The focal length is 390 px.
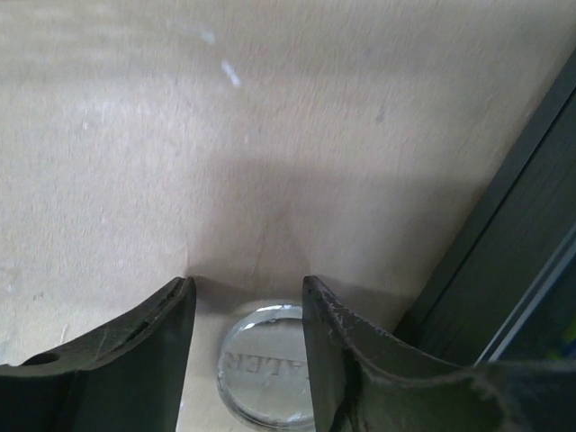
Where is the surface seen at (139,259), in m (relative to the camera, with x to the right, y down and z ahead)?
(-0.058, 0.017, 0.147)

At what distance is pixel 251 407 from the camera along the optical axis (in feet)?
0.545

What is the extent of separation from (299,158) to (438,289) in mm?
67

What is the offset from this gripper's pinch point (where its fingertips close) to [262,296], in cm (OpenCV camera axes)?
(0.5, 0.5, 0.5)

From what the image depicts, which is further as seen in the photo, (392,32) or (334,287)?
(334,287)

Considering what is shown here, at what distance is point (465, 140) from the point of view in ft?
0.453

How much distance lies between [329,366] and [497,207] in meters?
0.081

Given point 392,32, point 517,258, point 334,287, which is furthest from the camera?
point 334,287

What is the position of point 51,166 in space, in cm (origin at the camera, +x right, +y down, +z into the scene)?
(-8.7, -1.8, 13.7)

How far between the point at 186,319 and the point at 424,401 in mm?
95

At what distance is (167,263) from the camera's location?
0.148 m

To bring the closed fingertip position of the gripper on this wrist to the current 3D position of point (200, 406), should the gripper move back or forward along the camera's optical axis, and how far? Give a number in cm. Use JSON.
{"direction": "forward", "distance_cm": 1.9}

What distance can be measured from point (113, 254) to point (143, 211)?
22mm

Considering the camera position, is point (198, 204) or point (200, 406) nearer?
point (198, 204)

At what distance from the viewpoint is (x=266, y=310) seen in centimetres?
15.3

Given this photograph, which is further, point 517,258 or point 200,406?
point 200,406

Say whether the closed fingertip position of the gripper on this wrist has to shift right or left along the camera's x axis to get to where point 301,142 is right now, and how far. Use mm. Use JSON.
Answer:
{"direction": "right", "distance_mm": 20}

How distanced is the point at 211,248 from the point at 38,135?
2.94 inches

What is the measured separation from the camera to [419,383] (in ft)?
0.143

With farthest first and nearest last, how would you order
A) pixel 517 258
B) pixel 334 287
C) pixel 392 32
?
pixel 334 287
pixel 392 32
pixel 517 258

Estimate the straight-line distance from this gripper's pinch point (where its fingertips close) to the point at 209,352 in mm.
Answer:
37

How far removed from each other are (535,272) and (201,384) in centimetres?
13.1

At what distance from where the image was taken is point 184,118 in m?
0.134

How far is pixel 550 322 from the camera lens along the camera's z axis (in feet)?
0.323

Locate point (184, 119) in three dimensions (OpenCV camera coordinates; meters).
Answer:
(-0.036, -0.034, 0.134)

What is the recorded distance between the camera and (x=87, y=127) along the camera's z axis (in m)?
0.133

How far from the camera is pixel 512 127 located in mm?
137
